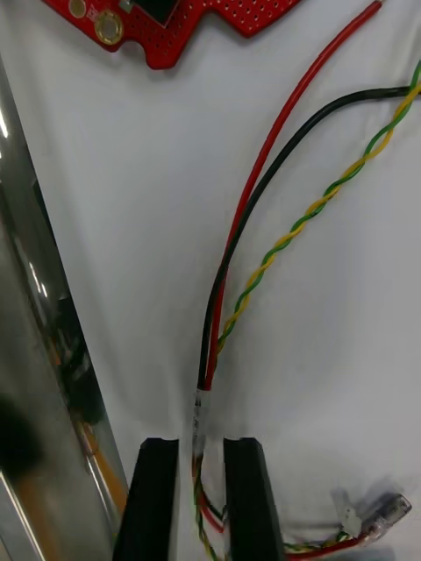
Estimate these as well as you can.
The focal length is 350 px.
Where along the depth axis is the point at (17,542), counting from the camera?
about 97 mm
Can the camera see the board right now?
yes
